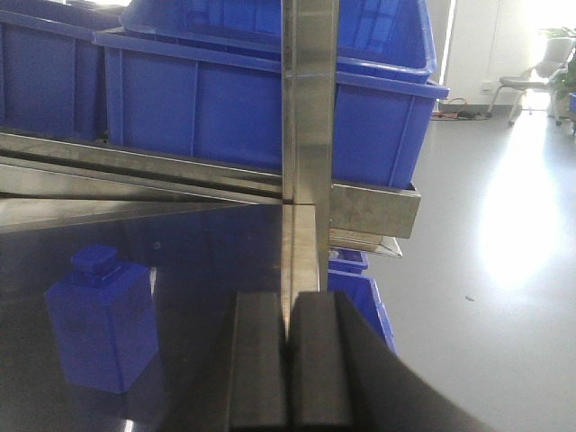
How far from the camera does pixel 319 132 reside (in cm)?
53.5

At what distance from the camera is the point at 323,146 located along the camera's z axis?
54.2 centimetres

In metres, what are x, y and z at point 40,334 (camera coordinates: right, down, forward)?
(-0.183, 0.099, 0.327)

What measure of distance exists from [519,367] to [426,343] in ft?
0.920

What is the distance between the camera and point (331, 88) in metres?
0.515

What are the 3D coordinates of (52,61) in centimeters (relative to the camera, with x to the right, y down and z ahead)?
(-33.8, -19.9, 63.7)

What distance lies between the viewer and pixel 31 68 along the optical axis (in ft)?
2.095

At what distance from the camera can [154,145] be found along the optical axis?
0.626 m

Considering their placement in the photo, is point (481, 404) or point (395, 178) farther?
point (481, 404)

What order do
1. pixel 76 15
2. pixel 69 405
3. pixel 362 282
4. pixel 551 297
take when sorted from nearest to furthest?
pixel 69 405 → pixel 76 15 → pixel 362 282 → pixel 551 297

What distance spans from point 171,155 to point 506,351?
132.3cm

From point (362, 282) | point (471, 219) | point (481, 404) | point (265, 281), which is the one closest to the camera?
point (265, 281)

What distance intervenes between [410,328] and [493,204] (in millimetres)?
1394

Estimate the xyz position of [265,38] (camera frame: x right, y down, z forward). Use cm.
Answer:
(-4.3, -31.5, 85.8)

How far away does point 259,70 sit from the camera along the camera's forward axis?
0.580 m

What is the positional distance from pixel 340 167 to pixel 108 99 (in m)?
0.335

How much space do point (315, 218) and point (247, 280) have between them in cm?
19.9

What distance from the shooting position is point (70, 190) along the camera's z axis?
58.4 centimetres

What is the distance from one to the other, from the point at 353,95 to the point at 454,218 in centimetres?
203.7

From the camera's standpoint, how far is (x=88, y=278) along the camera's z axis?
10.34 inches

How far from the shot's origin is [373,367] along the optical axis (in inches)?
3.25

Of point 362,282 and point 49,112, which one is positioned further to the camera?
point 362,282
